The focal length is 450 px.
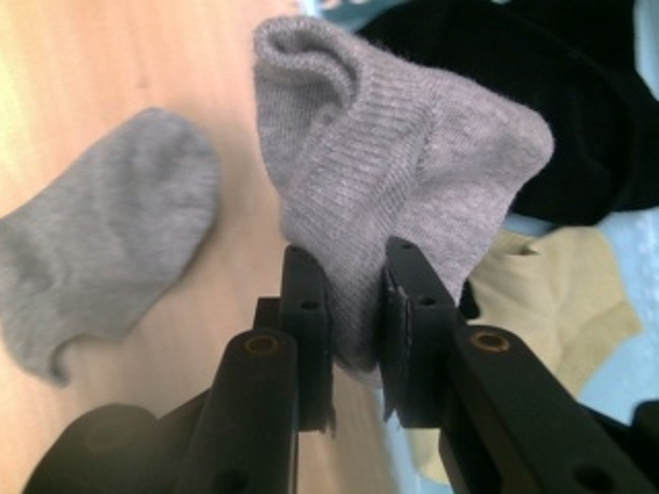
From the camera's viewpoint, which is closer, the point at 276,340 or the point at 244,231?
the point at 276,340

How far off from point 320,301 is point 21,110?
0.685ft

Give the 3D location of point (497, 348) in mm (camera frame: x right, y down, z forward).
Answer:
(26, 16, 71)

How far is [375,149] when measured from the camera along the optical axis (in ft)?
0.298

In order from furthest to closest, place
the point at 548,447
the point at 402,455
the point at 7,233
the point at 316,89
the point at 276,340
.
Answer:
the point at 402,455
the point at 7,233
the point at 316,89
the point at 276,340
the point at 548,447

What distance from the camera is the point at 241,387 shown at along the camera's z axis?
6.2cm

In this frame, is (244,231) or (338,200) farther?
(244,231)

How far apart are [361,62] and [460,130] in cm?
2.7

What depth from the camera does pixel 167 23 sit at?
0.708ft

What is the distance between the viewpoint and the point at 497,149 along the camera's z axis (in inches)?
4.27

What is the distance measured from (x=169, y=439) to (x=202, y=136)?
6.32 inches

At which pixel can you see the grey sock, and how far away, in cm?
(388, 155), 9.2 cm

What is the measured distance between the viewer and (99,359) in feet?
0.726

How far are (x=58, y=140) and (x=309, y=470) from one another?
213 millimetres

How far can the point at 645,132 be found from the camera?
0.727 feet

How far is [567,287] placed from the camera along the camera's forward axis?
0.239m

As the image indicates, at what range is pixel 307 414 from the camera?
0.081 m

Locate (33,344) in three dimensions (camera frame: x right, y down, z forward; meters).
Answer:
(-0.139, 0.046, 0.201)
